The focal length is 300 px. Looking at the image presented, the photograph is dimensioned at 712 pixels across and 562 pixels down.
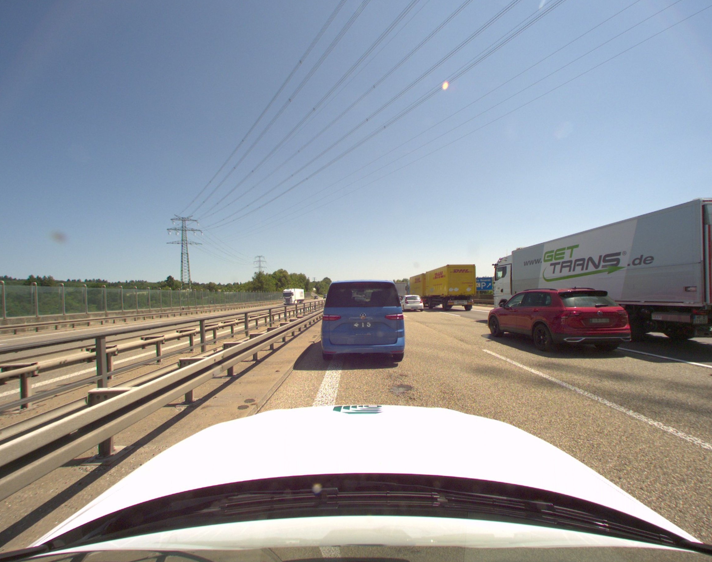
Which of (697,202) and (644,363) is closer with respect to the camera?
(644,363)

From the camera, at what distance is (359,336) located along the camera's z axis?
629 cm

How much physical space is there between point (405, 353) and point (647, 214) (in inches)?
303

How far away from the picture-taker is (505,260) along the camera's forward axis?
53.1ft

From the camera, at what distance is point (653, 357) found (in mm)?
6762

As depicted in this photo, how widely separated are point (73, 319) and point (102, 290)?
409 centimetres

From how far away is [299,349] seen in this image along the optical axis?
7.78 meters

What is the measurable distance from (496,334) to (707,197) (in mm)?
5983

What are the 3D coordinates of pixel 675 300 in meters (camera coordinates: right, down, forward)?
(7.98, 0.48, 7.53)

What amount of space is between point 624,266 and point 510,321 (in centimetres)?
359

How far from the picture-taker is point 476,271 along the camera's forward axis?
26.2m

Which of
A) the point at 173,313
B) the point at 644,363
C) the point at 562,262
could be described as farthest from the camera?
the point at 173,313

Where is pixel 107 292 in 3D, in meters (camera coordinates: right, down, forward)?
(-23.67, 1.11, 28.26)

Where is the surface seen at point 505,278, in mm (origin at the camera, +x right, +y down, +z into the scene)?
(7970, -140, 16011)

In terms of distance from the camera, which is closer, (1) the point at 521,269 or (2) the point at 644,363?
(2) the point at 644,363

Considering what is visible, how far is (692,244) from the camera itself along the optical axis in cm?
719

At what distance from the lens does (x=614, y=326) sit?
6972 millimetres

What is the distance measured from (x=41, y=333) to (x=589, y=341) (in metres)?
30.5

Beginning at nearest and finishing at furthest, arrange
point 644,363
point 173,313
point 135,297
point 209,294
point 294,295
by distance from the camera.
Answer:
point 644,363
point 135,297
point 173,313
point 209,294
point 294,295

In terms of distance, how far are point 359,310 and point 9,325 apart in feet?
90.1

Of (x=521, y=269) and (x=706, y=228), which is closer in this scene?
(x=706, y=228)

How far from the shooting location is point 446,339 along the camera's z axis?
996 cm

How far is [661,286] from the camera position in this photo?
7903 mm
